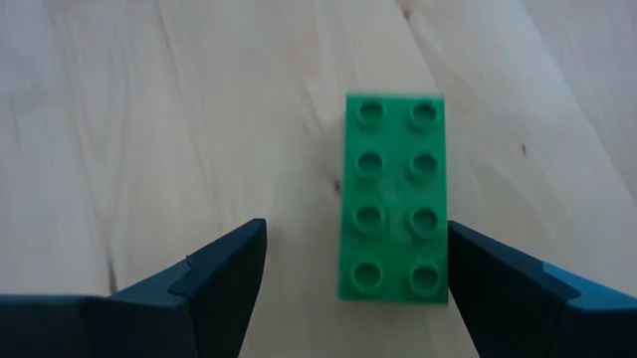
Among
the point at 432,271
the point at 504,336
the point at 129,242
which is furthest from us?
the point at 129,242

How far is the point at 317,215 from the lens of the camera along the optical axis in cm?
13.6

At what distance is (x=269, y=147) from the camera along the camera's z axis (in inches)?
5.67

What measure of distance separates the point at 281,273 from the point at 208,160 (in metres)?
0.059

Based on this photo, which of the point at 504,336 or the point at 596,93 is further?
the point at 596,93

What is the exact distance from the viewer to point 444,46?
14.7 cm

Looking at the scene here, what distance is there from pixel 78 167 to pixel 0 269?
4.9cm

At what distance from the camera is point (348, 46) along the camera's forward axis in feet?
0.485

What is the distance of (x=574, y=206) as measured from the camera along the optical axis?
133 mm

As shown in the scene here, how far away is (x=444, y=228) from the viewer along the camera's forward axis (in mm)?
94

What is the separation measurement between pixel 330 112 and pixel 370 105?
4.0 centimetres

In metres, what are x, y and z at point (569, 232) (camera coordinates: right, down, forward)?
(0.102, 0.021, 0.131)

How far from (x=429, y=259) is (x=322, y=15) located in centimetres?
12.0

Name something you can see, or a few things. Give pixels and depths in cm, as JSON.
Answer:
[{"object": "green studded block", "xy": [392, 199], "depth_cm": 9.8}]

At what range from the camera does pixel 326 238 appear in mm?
134

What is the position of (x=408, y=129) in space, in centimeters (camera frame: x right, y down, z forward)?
(2.8, -1.7, 10.2)

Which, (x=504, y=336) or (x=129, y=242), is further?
(x=129, y=242)

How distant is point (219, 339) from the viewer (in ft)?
0.239
